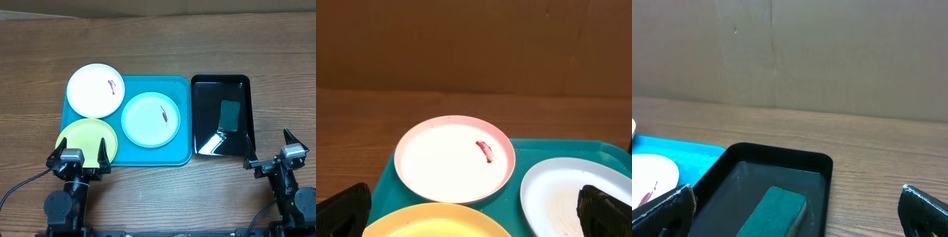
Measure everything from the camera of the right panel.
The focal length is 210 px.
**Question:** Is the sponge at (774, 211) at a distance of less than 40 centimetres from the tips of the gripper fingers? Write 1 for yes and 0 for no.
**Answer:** 1

